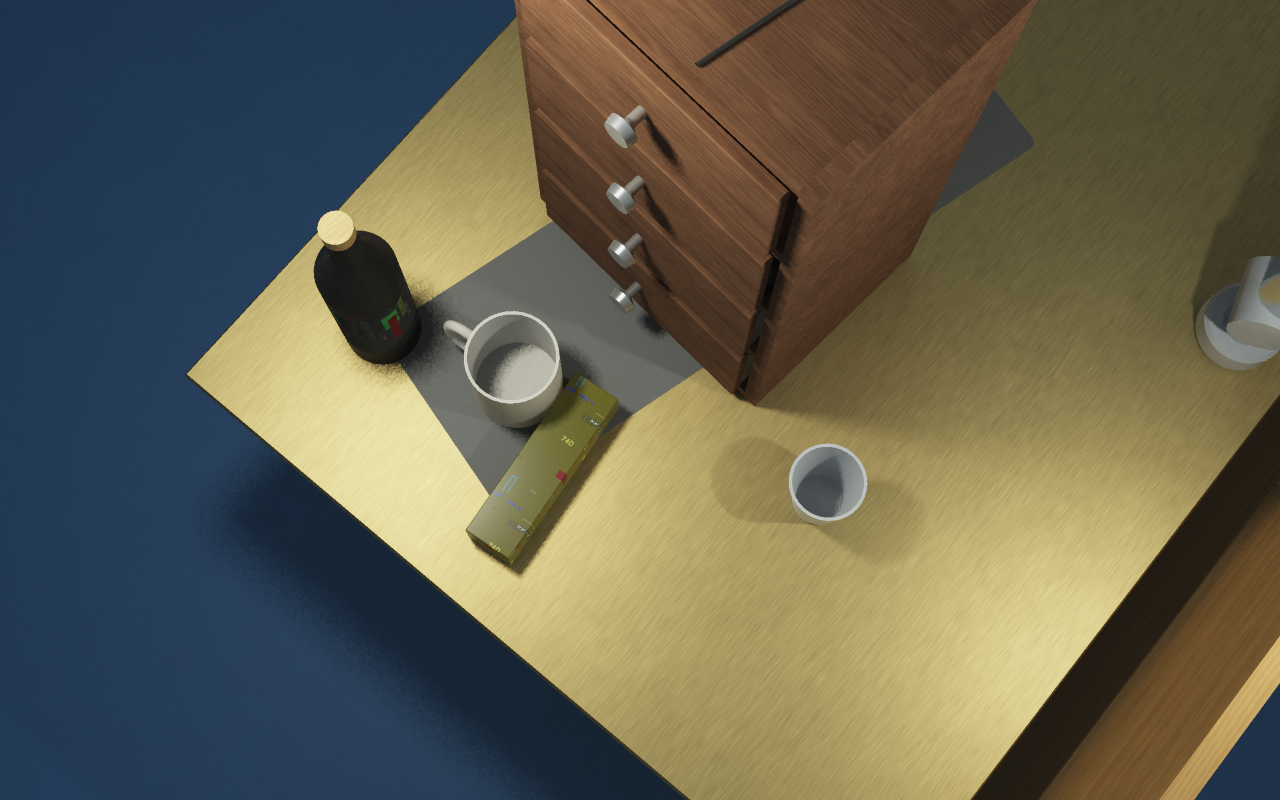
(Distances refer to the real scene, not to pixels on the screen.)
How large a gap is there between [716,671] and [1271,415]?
34.01 inches

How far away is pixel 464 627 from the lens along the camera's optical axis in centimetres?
230.0

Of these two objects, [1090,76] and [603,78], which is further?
[1090,76]

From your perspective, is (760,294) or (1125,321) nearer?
(760,294)

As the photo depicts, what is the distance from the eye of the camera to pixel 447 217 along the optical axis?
5.874ft

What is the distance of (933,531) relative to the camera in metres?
1.718

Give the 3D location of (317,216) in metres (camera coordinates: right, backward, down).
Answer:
(-0.446, -2.433, -0.254)

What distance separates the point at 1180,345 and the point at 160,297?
4.462 feet

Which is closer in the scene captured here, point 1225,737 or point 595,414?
point 1225,737

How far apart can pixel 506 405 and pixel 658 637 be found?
0.268 metres

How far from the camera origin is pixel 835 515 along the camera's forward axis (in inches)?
67.13

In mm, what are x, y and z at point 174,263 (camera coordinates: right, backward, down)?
(-639, -2415, -187)

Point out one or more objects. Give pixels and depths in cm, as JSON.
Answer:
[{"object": "mug", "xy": [510, 366], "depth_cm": 174.9}, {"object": "bottle", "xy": [365, 291], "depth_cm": 155.5}]

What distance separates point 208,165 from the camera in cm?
245.0

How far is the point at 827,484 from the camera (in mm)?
1724

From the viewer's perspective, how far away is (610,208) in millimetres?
1561

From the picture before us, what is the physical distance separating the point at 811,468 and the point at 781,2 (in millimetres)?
596

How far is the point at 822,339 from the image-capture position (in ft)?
5.760
